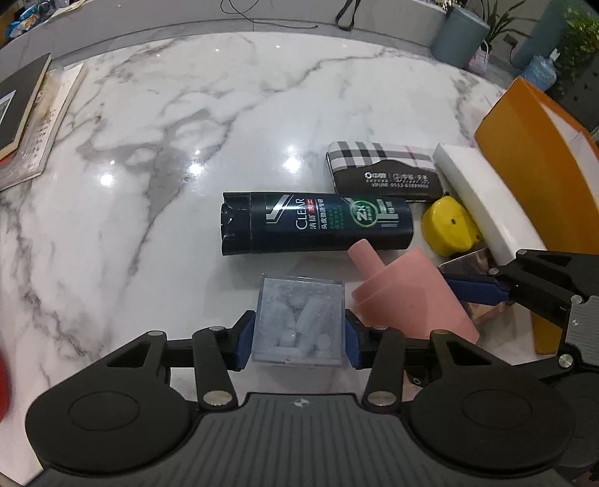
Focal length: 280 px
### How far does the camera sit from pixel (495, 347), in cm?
19.5

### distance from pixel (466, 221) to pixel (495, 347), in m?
0.117

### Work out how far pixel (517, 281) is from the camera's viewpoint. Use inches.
4.7

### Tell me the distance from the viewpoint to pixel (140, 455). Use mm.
37

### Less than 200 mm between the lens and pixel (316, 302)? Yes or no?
yes

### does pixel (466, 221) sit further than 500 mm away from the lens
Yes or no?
no

